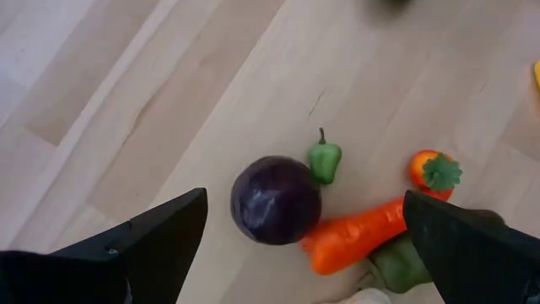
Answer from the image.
Operator: Does the claw lie to the left of the small orange-red fruit at (432,170) here? Answer yes or no.
Robot: Yes
Operator: From what you can see on screen, is the orange carrot up or down from the small orange-red fruit at (432,170)?
Robot: Down
Operator: Tell me whether the round purple vegetable is left or right of the small orange-red fruit at (432,170) in the image.
Robot: Left
Operator: Which side is the orange carrot on compared to the round purple vegetable in the image, right or left?
Robot: Right
Operator: Tell me if the small green pepper is on the left or right side of the fingertips as seen in the image.
Robot: Right
Operator: Image question: is the small green pepper up or down from the orange carrot?
Robot: Up
